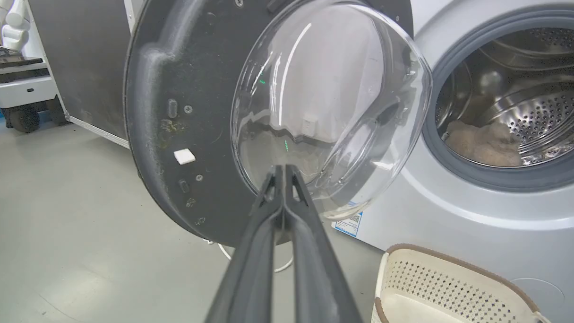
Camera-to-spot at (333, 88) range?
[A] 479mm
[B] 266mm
B
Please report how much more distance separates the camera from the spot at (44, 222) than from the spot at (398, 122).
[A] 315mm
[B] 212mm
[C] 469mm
C
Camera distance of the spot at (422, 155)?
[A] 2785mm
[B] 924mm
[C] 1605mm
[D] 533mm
D
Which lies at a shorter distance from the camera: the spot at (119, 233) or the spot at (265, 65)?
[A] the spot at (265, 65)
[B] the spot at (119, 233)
A
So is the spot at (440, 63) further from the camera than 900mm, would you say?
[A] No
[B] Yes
A
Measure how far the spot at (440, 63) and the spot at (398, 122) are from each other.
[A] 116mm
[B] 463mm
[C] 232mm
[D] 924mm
C
